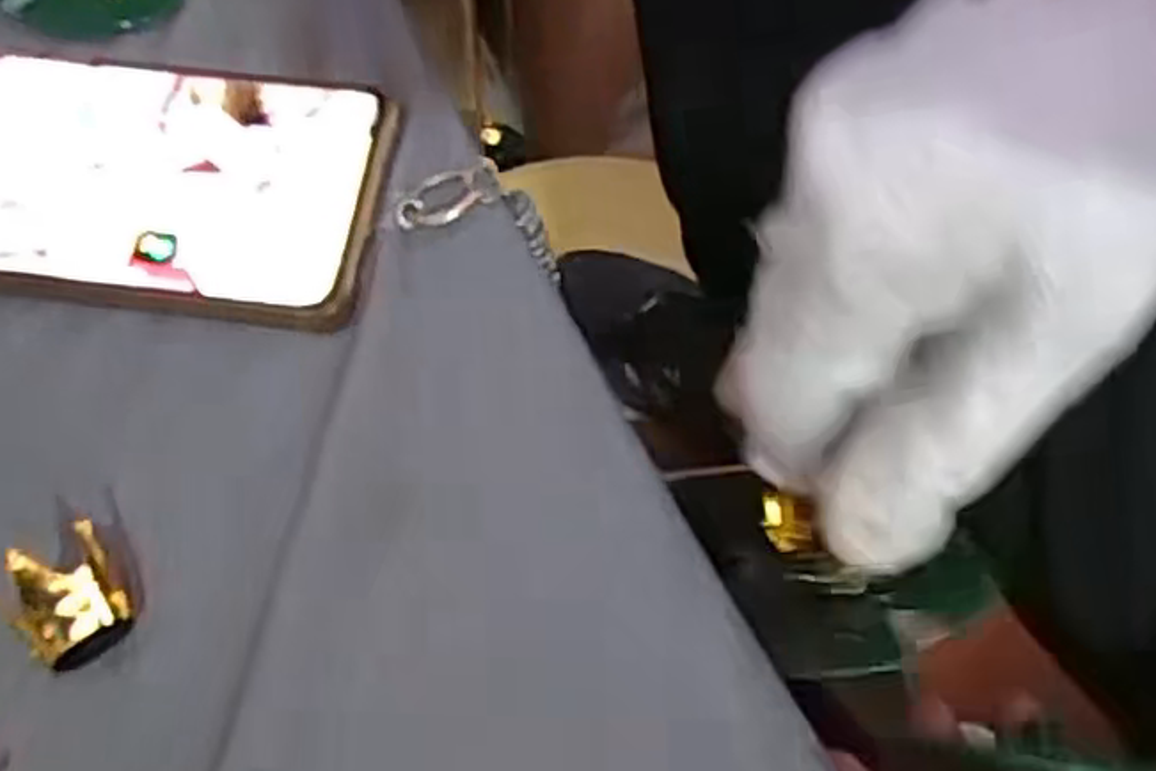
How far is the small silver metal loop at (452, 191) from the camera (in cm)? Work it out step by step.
Opposite edges: (395, 226), (497, 170)
Actual span ≈ 3.2 cm
Apparent span = √((497 - 395)² + (226 - 170)²) = 116 px
Focal length ≈ 1120 px
Distance from the camera = focal length × actual span / apparent span = 1120 × 3.2 / 116 = 30.9 cm
